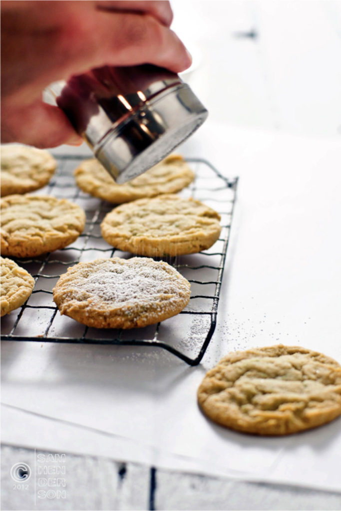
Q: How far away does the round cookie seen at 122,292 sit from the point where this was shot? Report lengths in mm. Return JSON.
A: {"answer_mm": 517}
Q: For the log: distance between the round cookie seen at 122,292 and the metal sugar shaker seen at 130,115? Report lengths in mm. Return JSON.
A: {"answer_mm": 124}
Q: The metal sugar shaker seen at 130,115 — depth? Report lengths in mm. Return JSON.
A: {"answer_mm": 446}
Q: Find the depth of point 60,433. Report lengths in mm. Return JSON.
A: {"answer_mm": 450}
